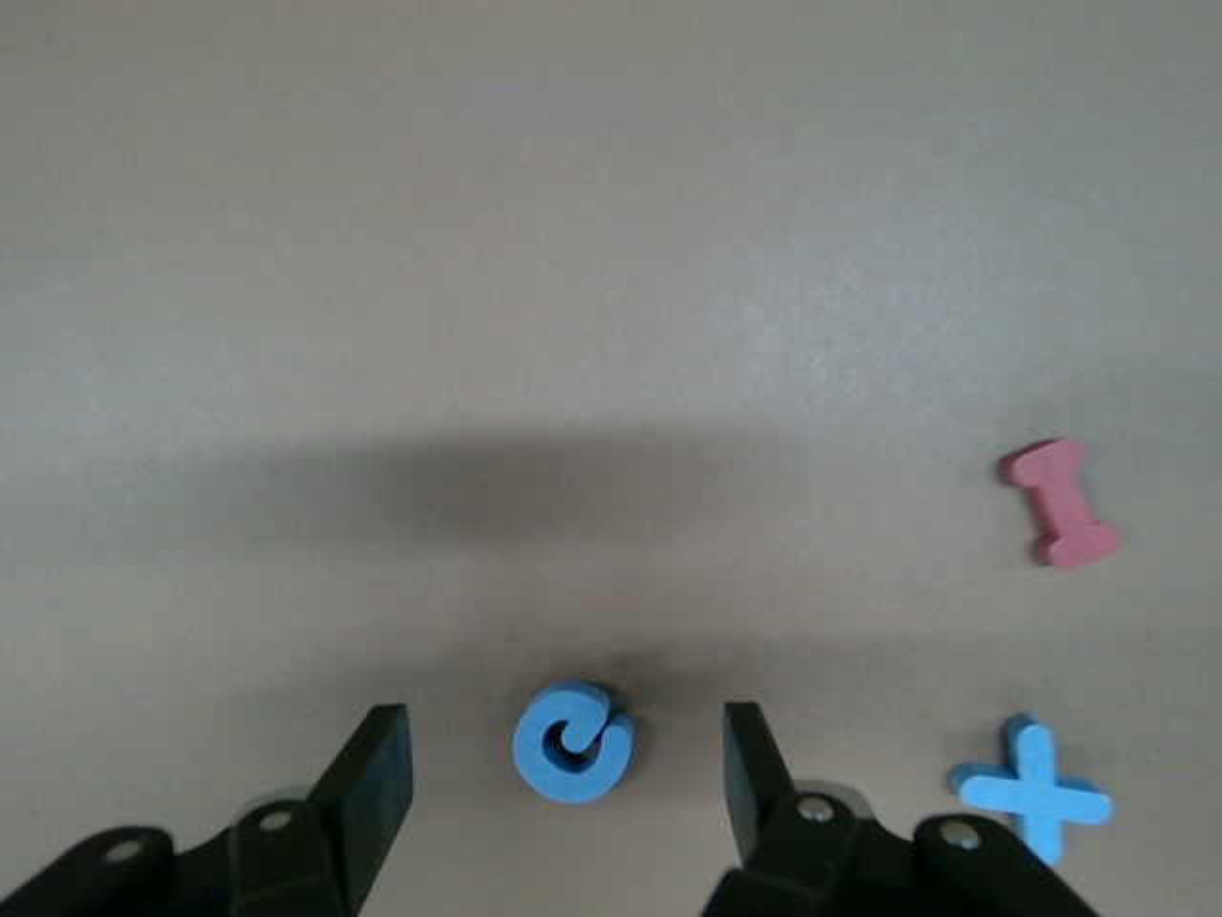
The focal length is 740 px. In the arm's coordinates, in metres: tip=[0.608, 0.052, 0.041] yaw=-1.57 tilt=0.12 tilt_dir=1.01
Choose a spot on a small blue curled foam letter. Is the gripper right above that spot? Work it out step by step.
Small blue curled foam letter: at (558, 759)
Where the gripper would land: (591, 667)
Offset right in the image ≈ -0.008 m
Offset up in the image ≈ -0.023 m
Image right, in the arm's axes = (cos(yaw), sin(yaw)) = (cos(-1.57), sin(-1.57)) = (0.001, -1.000)
Image up, in the arm's axes = (-sin(yaw), cos(yaw)) = (1.000, 0.001)
Move = offset right × image right + offset up × image up = -0.008 × (0.001, -1.000) + (-0.023) × (1.000, 0.001) = (-0.023, 0.008) m
New position = tip + move = (0.608, 0.052) + (-0.023, 0.008) = (0.585, 0.060) m
Length of the move = √((-0.023)² + 0.008²) = 0.024 m
Lined up (within 0.02 m)? 0.024 ≥ 0.02, so no
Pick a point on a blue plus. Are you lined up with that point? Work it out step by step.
Blue plus: at (1041, 801)
Where the gripper would land: (591, 667)
Offset right in the image ≈ 0.119 m
Offset up in the image ≈ -0.030 m
Image right, in the arm's axes = (cos(yaw), sin(yaw)) = (cos(-1.57), sin(-1.57)) = (0.001, -1.000)
Image up, in the arm's axes = (-sin(yaw), cos(yaw)) = (1.000, 0.001)
Move = offset right × image right + offset up × image up = 0.119 × (0.001, -1.000) + (-0.030) × (1.000, 0.001) = (-0.030, -0.119) m
New position = tip + move = (0.608, 0.052) + (-0.030, -0.119) = (0.578, -0.067) m
Length of the move = √((-0.030)² + (-0.119)²) = 0.123 m
Lined up (within 0.02 m)? 0.123 ≥ 0.02, so no
